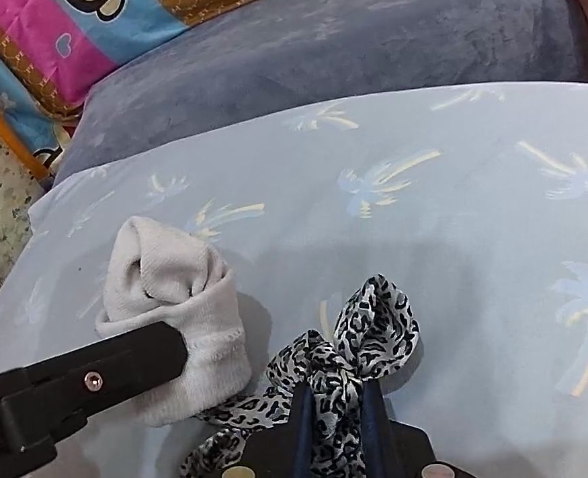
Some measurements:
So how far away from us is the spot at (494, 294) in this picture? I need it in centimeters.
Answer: The camera is 13.3 centimetres from the spot at (494, 294).
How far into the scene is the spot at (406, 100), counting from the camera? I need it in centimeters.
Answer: I'd say 24.2 centimetres.
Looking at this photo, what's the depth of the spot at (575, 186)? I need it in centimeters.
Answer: Looks like 15.1 centimetres.
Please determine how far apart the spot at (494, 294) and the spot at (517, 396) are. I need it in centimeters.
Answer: Straight line: 3.9 centimetres.
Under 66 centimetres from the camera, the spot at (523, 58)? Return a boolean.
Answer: true
